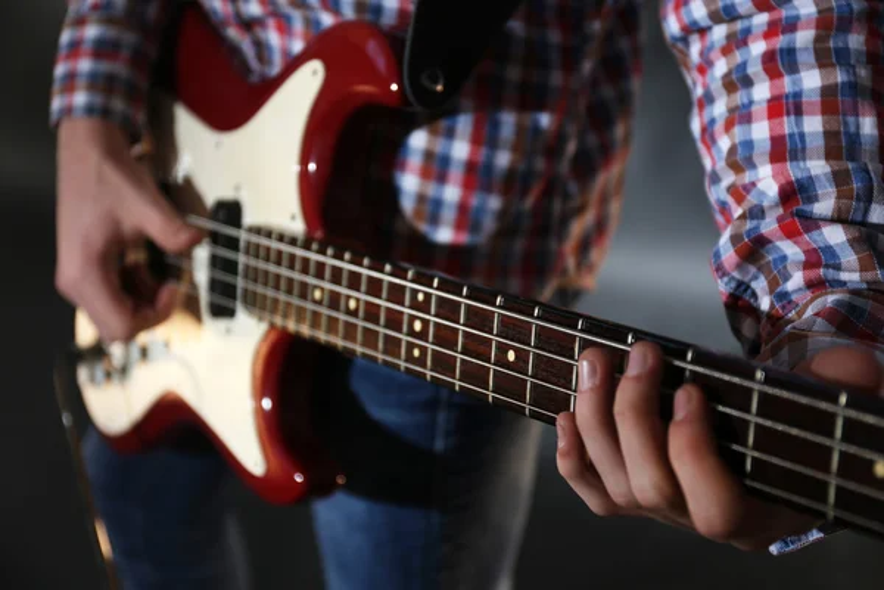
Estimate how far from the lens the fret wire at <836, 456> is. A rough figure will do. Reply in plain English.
In this image, the depth of the fret wire at <836, 456> is roughly 53 cm.
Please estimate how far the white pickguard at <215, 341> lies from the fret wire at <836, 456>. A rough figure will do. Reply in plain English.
Measured in 3D, the distance from the white pickguard at <215, 341> to the fret wire at <836, 456> is 44 cm.
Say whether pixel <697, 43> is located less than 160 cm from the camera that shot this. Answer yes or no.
yes
